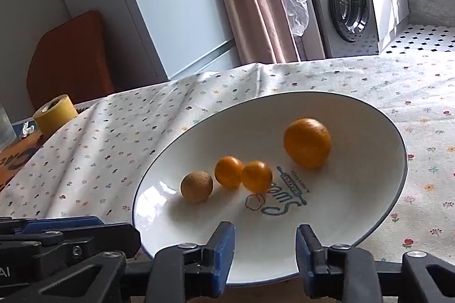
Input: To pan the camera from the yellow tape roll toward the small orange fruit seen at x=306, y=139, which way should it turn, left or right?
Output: Right.
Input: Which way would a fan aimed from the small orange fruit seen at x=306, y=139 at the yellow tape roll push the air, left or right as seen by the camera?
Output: Left.
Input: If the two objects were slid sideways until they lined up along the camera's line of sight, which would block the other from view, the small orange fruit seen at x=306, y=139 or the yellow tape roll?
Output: The small orange fruit.
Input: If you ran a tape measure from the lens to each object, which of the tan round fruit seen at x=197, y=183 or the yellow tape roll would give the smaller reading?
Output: The tan round fruit.
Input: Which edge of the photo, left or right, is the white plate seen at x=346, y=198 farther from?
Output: Left.
